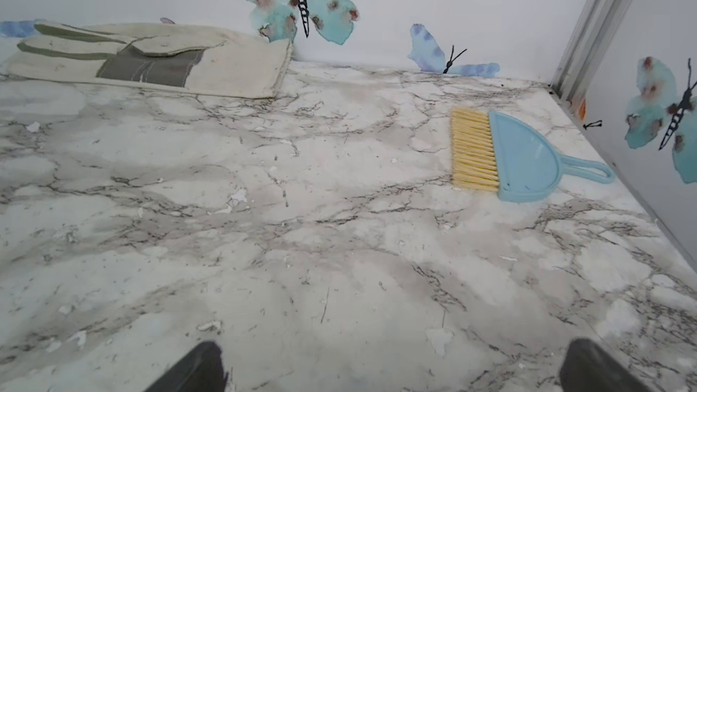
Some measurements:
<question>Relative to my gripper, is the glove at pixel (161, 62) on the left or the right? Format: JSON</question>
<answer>{"value": "left"}</answer>
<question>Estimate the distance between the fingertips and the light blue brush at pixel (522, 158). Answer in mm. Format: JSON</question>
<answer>{"value_mm": 286}</answer>
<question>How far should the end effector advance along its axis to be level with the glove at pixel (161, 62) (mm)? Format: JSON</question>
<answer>{"value_mm": 322}</answer>
